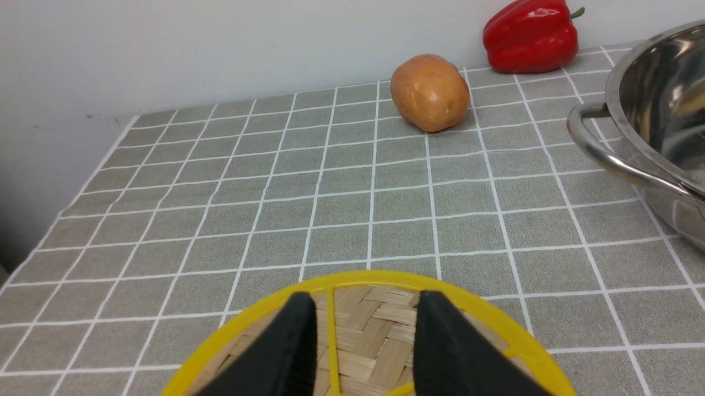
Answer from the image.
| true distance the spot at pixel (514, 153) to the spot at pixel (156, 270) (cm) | 30 |
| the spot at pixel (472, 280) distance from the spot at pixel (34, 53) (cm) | 55 |
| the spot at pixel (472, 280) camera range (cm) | 31 |
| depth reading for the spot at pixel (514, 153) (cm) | 41 |
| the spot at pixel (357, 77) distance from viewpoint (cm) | 58 |
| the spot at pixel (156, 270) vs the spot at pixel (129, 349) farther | spot at pixel (156, 270) |
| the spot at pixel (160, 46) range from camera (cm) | 56 |
